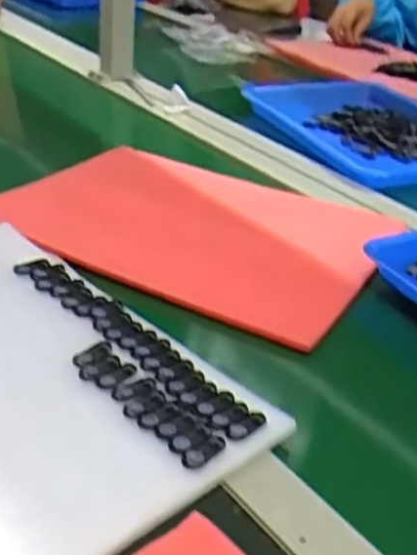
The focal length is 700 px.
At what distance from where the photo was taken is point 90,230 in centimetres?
68.7

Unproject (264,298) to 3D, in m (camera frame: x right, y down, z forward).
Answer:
(0.056, 0.022, 0.709)

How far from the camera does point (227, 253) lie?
70.0 cm

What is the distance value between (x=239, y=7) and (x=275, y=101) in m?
0.799

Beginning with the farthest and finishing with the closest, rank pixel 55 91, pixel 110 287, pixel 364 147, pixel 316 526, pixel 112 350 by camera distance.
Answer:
pixel 55 91 → pixel 364 147 → pixel 110 287 → pixel 112 350 → pixel 316 526

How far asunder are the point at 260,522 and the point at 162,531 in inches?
2.23

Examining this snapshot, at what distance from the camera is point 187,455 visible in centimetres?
40.4

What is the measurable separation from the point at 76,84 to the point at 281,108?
36.3 centimetres

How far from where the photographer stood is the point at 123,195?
0.719 meters

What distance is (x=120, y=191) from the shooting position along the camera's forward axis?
2.379 ft

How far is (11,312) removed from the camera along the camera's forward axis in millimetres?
525

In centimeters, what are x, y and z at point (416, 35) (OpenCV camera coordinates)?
(45.2, -52.2, 159.0)

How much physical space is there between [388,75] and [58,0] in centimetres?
86.2

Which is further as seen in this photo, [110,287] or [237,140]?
[237,140]

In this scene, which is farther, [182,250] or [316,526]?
[182,250]

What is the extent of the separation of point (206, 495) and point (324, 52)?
3.946 ft

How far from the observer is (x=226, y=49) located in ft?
4.372

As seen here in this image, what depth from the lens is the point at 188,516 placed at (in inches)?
14.71

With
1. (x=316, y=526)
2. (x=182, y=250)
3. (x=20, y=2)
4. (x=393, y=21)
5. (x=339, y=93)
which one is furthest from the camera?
(x=20, y=2)

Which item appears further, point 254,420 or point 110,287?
point 110,287

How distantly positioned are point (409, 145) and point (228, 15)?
1.022 meters

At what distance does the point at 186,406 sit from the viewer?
444mm

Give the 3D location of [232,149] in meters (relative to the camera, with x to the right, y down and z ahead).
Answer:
(0.033, -0.172, 0.981)
